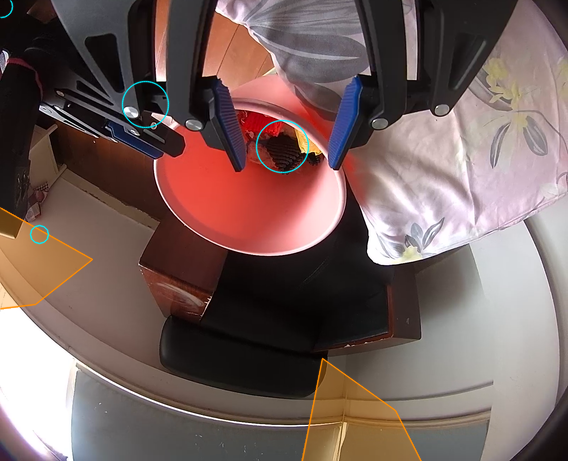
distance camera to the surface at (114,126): 11.5 cm
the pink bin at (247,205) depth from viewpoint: 35.3 cm
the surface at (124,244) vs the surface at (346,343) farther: the surface at (124,244)
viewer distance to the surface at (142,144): 14.4 cm
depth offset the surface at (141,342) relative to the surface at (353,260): 16.2 cm
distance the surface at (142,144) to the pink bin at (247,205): 21.9 cm
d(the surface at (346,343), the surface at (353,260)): 37.7 cm
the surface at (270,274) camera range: 72.1 cm
